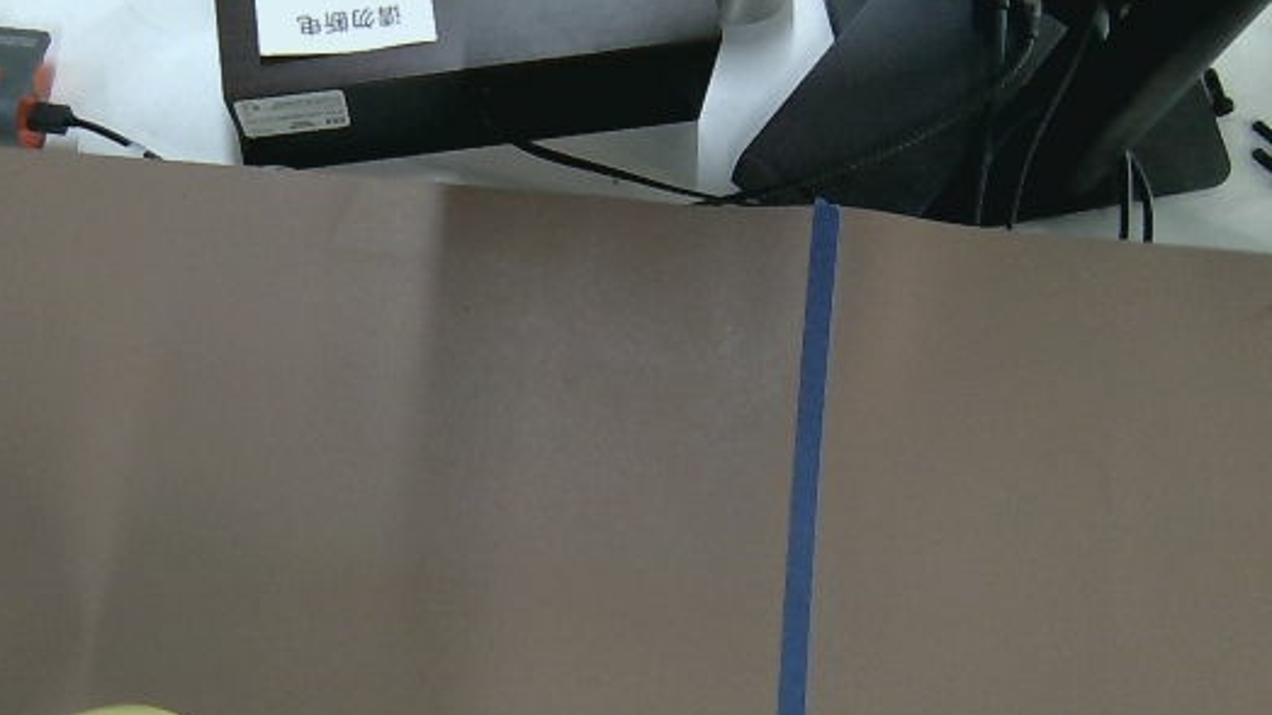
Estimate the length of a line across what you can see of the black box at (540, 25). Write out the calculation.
Physical size ≈ 22.4 cm
Edge pixels: (221, 61), (716, 6)
Size in the image = √((716 − 221)² + (61 − 6)²) = 498 px
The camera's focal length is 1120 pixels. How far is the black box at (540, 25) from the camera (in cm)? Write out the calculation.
Depth = focal length × physical size / size in the image = 1120 × 22.4 / 498 = 50.4 cm
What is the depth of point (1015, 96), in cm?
52.5
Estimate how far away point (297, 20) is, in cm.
50.8
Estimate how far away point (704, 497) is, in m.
0.43
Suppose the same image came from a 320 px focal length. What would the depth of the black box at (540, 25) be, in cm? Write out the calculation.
Depth = focal length × physical size / size in the image = 320 × 22.4 / 498 = 14.4 cm
